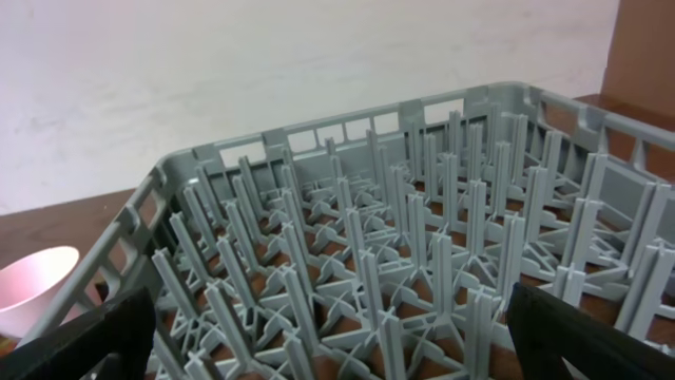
- gripper to the pale pink cup: go left or go right? Tell me briefly.
- Left for the pale pink cup.
- How deep is the pale pink cup relative to the fingertips, in the gripper's pointing direction? Tell me briefly.
- Approx. 17.4 cm.
